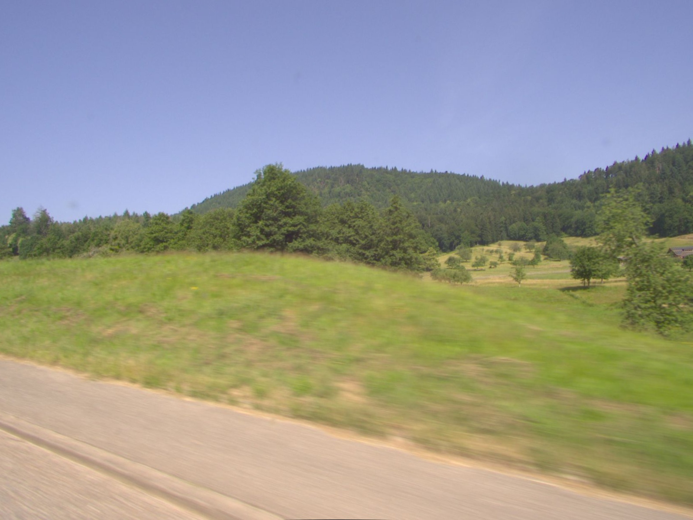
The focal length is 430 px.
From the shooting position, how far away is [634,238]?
3700 cm

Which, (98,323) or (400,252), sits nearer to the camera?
(98,323)

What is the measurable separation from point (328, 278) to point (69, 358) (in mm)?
4714

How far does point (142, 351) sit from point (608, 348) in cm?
616

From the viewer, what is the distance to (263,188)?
50609 millimetres

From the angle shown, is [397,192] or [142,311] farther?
[397,192]

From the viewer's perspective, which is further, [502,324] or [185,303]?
[185,303]

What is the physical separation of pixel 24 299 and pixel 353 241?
5725 centimetres

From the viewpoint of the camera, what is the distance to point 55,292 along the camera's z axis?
9.80 metres

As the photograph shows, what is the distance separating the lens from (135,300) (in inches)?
325

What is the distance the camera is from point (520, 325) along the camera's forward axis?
20.5ft

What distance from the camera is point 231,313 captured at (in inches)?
263

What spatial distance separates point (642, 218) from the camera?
3614 cm

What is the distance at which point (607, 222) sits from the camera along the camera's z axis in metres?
35.8

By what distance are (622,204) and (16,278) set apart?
40053mm

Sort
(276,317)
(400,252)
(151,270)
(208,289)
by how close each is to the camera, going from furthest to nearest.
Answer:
(400,252)
(151,270)
(208,289)
(276,317)

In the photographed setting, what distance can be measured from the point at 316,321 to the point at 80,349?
362cm

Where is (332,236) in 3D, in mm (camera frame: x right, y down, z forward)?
(-2323, -3600, 68064)

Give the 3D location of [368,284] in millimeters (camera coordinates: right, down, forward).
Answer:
(423, 460, 8255)

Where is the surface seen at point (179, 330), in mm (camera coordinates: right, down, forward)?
(-2580, 1045, 6483)

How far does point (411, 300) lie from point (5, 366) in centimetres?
639

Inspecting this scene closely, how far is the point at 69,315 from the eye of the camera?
320 inches

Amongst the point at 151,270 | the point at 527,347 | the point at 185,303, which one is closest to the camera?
the point at 527,347
